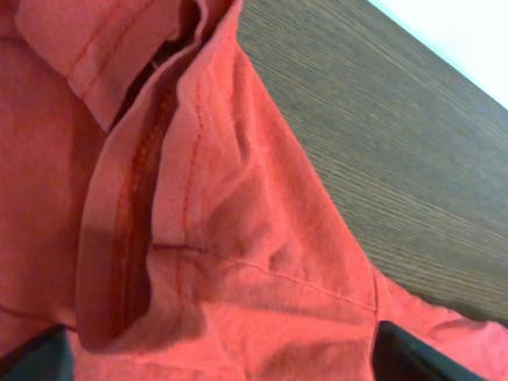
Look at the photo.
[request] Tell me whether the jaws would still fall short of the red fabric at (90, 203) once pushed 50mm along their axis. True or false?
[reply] false
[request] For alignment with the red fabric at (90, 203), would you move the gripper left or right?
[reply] Compared with the jaws, the red fabric at (90, 203) is off to the left.
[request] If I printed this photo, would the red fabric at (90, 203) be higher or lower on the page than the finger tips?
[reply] The red fabric at (90, 203) is higher in the photo.
